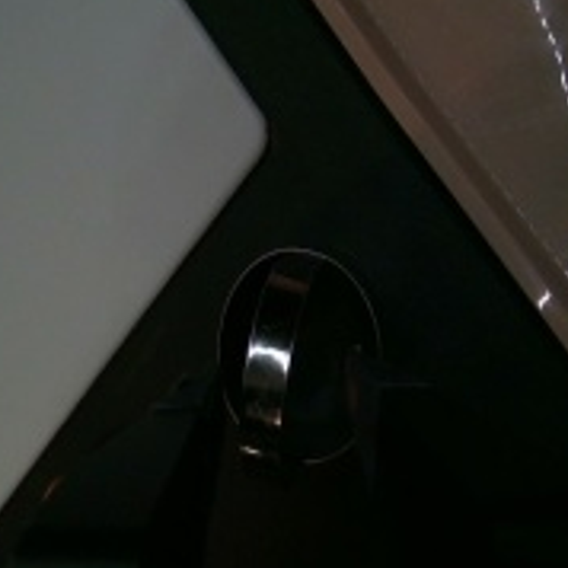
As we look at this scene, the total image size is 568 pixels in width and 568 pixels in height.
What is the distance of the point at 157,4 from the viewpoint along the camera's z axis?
214 mm

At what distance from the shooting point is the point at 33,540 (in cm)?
7.0

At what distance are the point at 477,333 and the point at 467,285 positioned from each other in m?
0.014

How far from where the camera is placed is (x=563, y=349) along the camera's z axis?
0.180 m

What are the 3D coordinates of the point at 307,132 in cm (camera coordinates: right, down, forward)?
(0.9, -4.5, 20.2)

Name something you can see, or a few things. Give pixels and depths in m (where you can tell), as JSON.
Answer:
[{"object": "round cookie cutter", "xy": [288, 349]}, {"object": "plate", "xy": [505, 106], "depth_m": 0.182}]

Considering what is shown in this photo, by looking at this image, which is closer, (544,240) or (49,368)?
(544,240)

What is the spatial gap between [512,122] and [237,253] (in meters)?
0.108

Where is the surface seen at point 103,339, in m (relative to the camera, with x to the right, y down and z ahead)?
(-0.082, 0.019, 0.224)

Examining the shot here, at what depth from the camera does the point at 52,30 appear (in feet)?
0.746

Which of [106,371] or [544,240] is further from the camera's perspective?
[106,371]

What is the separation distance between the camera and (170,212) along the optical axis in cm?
21.4

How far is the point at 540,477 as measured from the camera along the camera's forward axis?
0.267ft

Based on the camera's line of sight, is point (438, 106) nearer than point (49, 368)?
Yes

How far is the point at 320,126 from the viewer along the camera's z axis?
0.201m

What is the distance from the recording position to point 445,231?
0.623ft

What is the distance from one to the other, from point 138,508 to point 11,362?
0.646ft

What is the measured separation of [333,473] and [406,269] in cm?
6.8
